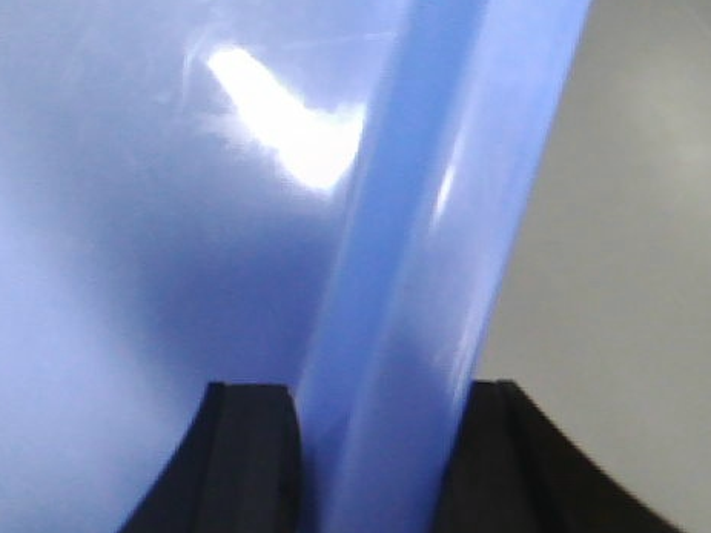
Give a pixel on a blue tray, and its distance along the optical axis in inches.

[63, 191], 6.2in

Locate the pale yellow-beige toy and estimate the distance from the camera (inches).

I can't see the pale yellow-beige toy here.

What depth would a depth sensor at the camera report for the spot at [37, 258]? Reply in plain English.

I'd estimate 6.2in.

